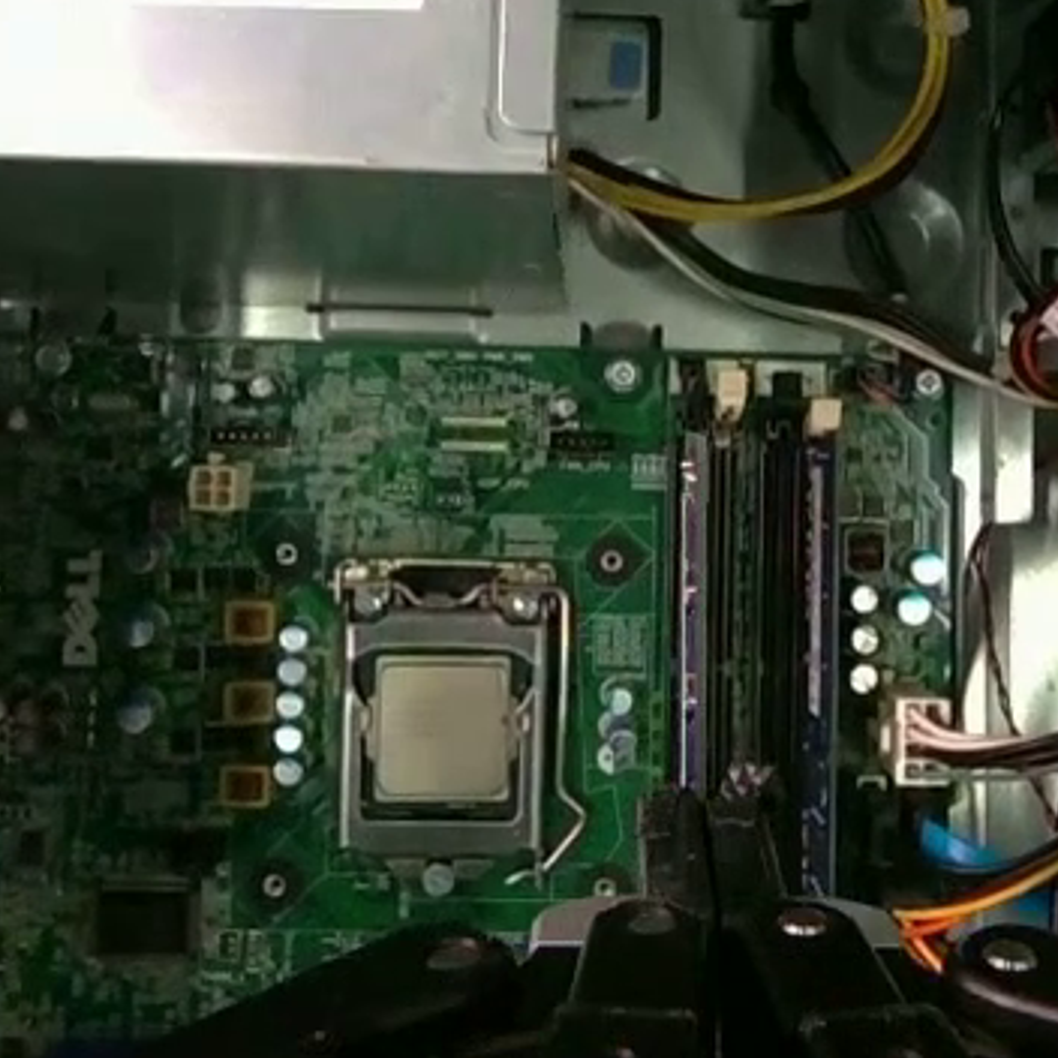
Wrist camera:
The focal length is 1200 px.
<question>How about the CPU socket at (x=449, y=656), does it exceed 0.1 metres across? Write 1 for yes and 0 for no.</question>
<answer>0</answer>
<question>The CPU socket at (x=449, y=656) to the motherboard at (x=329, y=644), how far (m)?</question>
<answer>The CPU socket at (x=449, y=656) and the motherboard at (x=329, y=644) sit about 0.028 metres from each other.</answer>
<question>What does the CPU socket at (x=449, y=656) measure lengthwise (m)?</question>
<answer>The true length of the CPU socket at (x=449, y=656), not its pixel size, is 0.066 metres.</answer>
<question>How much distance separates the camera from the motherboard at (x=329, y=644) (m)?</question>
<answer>The camera is separated from the motherboard at (x=329, y=644) by 0.273 metres.</answer>
